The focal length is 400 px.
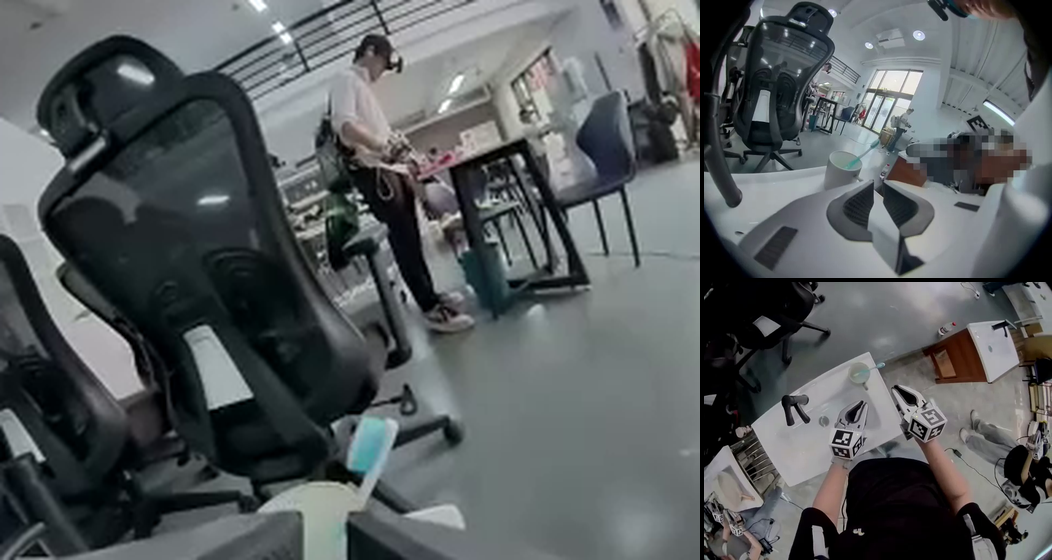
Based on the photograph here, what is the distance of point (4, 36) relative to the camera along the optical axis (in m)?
4.445

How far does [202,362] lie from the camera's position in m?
0.703

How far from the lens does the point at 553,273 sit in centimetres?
199.9

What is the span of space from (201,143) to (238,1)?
621.0cm

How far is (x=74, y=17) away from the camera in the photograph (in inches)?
194.92

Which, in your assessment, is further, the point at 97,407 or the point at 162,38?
the point at 162,38

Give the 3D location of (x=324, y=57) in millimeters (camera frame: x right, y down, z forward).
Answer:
(-336, -3239, 5551)

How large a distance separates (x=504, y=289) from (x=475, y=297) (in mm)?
329

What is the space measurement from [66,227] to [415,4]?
6229mm

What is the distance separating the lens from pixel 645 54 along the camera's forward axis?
3707 mm

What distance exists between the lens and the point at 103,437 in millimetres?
830

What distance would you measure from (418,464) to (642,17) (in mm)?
5633

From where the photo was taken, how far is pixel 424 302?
7.152 feet

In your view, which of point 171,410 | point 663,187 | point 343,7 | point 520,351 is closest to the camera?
point 171,410

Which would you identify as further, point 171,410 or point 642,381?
point 642,381

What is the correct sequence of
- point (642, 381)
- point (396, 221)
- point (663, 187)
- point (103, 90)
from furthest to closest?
point (663, 187)
point (396, 221)
point (642, 381)
point (103, 90)

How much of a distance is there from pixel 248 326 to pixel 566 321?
134.8cm

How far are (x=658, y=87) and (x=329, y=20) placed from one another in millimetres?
4360

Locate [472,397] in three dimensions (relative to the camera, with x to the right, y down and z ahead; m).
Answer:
(0.419, 0.391, 1.313)

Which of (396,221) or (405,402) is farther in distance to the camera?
(396,221)

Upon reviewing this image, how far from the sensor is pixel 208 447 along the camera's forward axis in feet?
2.384

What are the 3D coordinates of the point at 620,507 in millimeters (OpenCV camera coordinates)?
(557, 446, 668)

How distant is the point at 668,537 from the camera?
1.816ft
